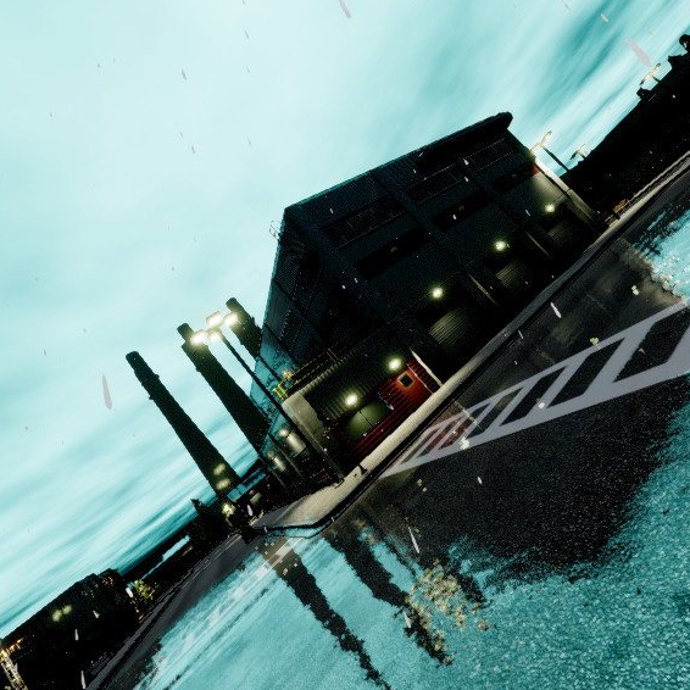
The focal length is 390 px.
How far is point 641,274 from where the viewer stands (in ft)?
34.8

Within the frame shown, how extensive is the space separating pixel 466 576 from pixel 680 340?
437cm

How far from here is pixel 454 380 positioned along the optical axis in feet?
66.7

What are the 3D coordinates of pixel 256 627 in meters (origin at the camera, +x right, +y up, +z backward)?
(-2.01, -6.45, -8.88)

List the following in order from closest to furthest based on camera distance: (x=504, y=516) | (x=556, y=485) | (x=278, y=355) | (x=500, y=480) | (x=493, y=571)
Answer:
1. (x=493, y=571)
2. (x=556, y=485)
3. (x=504, y=516)
4. (x=500, y=480)
5. (x=278, y=355)

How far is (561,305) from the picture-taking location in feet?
56.1

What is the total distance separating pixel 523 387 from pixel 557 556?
22.1ft

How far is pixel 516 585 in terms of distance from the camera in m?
3.56

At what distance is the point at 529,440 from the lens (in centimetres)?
634

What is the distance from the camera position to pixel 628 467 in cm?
383

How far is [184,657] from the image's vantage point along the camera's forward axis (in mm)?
11945

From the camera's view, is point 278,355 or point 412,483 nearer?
point 412,483

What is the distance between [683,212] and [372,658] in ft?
58.6

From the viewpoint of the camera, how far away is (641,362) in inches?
225

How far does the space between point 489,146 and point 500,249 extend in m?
11.9

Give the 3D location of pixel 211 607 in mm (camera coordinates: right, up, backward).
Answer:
(-5779, -11407, -16903)

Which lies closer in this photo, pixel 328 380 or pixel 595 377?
pixel 595 377

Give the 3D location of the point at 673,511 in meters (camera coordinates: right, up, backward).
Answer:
(2.52, -1.28, -2.96)

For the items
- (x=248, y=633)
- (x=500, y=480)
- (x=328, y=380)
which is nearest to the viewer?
(x=500, y=480)

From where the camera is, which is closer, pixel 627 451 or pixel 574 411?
pixel 627 451

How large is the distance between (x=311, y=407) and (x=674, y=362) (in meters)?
16.6

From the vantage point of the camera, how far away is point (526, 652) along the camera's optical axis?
112 inches

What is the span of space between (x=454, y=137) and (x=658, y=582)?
35.2 meters
